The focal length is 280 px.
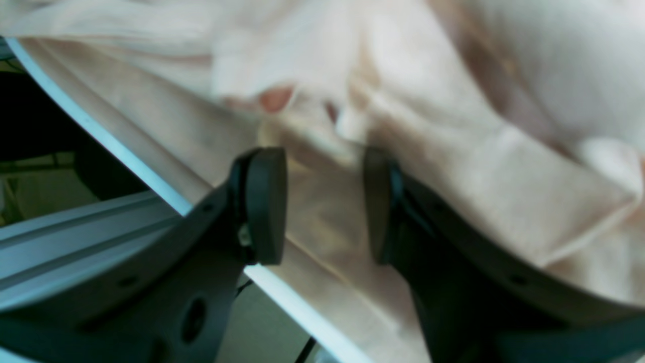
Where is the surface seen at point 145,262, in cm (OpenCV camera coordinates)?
(-3.9, 1.8, 6.0)

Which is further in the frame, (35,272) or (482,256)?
(35,272)

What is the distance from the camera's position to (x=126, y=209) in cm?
23.2

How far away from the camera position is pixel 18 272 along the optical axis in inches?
6.42

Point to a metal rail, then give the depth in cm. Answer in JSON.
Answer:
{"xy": [75, 237], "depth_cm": 19.5}

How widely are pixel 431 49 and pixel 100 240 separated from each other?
249 millimetres

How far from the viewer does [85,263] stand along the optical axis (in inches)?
7.41

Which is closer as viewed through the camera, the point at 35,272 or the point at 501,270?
the point at 501,270

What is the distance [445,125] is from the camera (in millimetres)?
113

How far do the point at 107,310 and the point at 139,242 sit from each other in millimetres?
209

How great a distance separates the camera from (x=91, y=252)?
0.640ft

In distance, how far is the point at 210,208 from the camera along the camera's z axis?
0.084 meters

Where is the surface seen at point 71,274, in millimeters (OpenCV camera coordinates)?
(-166, 61, 180)

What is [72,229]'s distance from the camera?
0.197 metres

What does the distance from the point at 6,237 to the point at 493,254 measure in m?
0.266

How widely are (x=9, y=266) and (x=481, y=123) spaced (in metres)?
0.268

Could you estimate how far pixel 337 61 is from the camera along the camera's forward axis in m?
0.119
